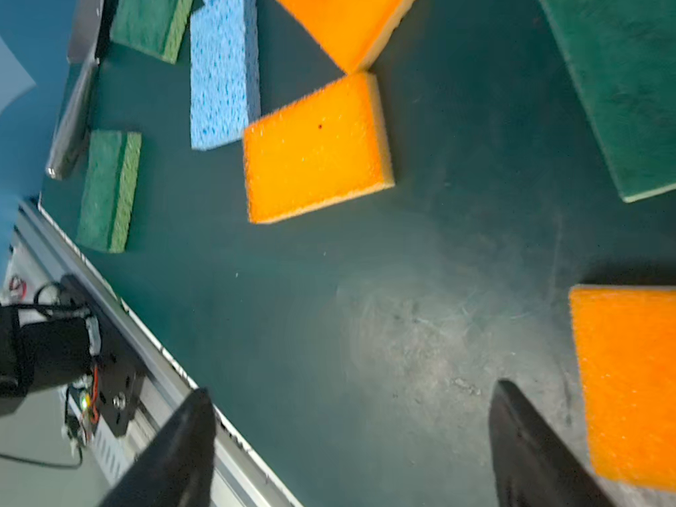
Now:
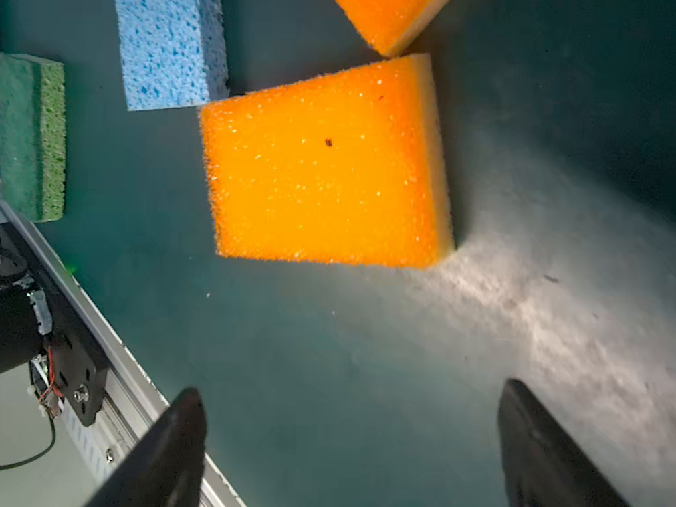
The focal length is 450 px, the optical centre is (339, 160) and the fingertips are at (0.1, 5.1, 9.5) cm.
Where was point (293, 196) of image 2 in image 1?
[298, 166]
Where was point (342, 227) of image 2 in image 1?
[328, 177]
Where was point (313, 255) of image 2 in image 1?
[311, 201]
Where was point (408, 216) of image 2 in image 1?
[366, 158]
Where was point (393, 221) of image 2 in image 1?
[358, 163]
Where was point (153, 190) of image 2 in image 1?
[201, 208]
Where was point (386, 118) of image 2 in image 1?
[352, 104]
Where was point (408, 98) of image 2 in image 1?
[364, 92]
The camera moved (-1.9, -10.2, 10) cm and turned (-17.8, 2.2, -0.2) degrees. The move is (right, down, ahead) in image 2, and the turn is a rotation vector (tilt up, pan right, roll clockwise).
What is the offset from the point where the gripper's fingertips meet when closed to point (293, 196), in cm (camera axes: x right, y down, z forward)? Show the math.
Match in image 1: (298, 166)
Lens distortion: small
Without the rotation = (298, 166) rotated by (17.8, -2.2, 0.2) degrees = (278, 22)
Disparity in y = 22 - 196 = -174 px
Pixels from centre = 22 - 160 = -138 px
Depth = (focal length * move down - pixels from centre * move ahead) / disparity = (450 * (-10.2) - (-138) * 10) / (-174) = (-4590 - (-1380)) / (-174) = -3210 / (-174) = 18.4 cm
Right of the camera = (x - centre x) * depth / focal length = (293 - 339) * 18.4 / 450 = -1.9 cm
Down from the camera = (y - centre y) * depth / focal length = (196 - 160) * 18.4 / 450 = 1.5 cm
From the fingertips = (right, down, depth) - fingertips = (-1.9, 1.5, 18.4) - (0.1, 5.1, 9.5) = (-2.0, -3.6, 8.9) cm
Would the fingertips close on that exact spot? no
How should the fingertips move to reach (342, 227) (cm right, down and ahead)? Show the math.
Match in image 1: (328, 177)
Lens distortion: small
Without the rotation = (328, 177) rotated by (17.8, -2.2, 0.2) degrees = (310, 34)
Disparity in y = 34 - 227 = -193 px
Pixels from centre = 34 - 160 = -126 px
Depth = (focal length * move down - pixels from centre * move ahead) / disparity = (450 * (-10.2) - (-126) * 10) / (-193) = (-4590 - (-1260)) / (-193) = -3330 / (-193) = 17.3 cm
Right of the camera ~ 0.1 cm
Down from the camera ~ 2.4 cm
From the fingertips = (right, down, depth) - fingertips = (0.1, 2.4, 17.3) - (0.1, 5.1, 9.5) = (0.0, -2.7, 7.8) cm
Would the fingertips close on that exact spot? no
